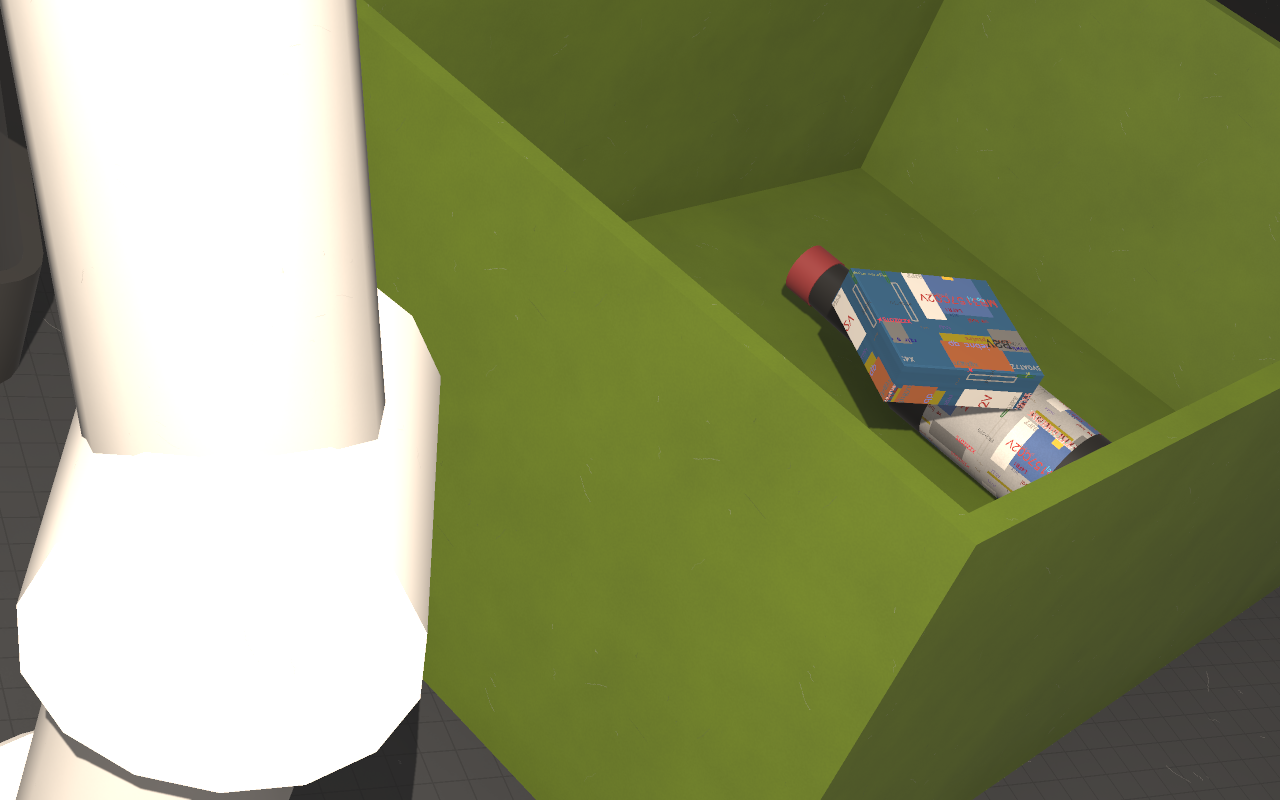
Query: does pixel (514, 756) sit closer to the lens than the box near (936, 340) does
True or false?
Result: True.
Query: How far is pixel (951, 446) from me, looking through this camera?
Result: Approx. 1.028 meters.
Query: Would pixel (694, 144) be more than 0.8 meters from the camera in this shot? True or false?
Result: True.
Query: Depth of pixel (1055, 213) from the viewer?
Result: Approx. 1.215 meters.
Query: how far away is pixel (770, 186) from the camera in this shot
Result: Approx. 1.228 meters.
